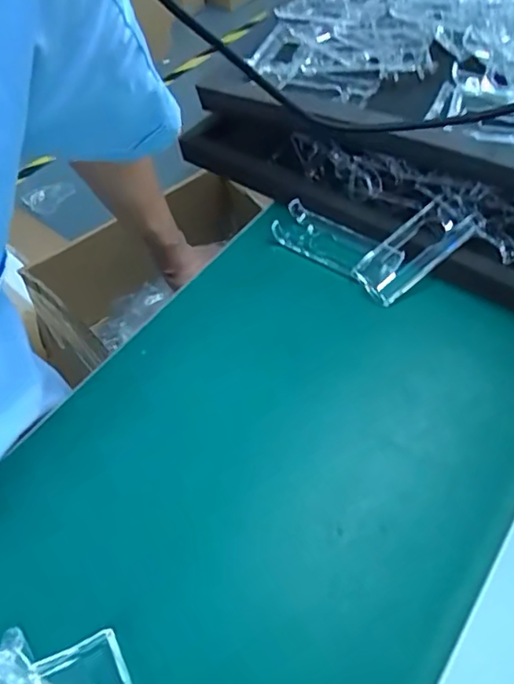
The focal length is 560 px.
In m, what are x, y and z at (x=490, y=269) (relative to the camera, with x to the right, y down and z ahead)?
(0.187, -0.058, 0.446)

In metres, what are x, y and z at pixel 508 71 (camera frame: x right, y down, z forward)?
(0.213, -0.229, 0.471)

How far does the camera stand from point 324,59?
20.19 inches

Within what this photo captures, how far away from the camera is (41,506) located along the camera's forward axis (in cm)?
39.0

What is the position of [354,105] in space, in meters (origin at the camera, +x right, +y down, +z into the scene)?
(0.082, -0.199, 0.469)

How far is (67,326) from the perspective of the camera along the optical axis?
0.708 m

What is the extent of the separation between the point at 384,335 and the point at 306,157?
19.9 centimetres

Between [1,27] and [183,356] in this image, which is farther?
[183,356]

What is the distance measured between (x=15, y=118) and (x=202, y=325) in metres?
0.252

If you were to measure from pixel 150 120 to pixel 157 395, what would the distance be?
0.194 metres

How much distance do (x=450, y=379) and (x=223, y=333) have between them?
18.0 centimetres

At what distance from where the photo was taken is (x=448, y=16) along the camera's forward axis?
503mm

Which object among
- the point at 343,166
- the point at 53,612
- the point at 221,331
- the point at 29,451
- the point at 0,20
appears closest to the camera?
the point at 0,20

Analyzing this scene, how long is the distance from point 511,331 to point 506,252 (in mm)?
72

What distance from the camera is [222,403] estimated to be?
1.369 feet

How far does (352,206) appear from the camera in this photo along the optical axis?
49.7cm

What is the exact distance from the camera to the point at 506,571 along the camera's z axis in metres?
0.333

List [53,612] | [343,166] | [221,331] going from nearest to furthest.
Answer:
[53,612]
[221,331]
[343,166]

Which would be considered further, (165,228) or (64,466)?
(165,228)

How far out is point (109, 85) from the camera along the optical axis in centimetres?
28.8

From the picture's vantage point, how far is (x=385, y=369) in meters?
0.435

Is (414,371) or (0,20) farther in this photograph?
(414,371)

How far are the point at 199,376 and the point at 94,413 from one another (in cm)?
8.2
